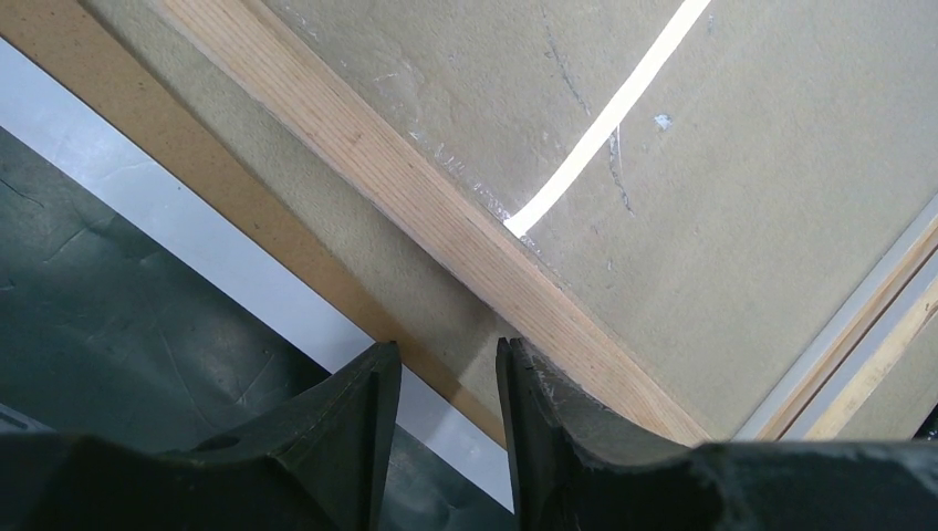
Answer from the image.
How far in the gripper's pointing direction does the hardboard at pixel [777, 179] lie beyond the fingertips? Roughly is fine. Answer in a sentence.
Along the tool axis, the hardboard at pixel [777, 179] sits beyond the tool tip by 3 inches.
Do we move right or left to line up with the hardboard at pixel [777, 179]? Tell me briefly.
The hardboard at pixel [777, 179] lies to the gripper's right.
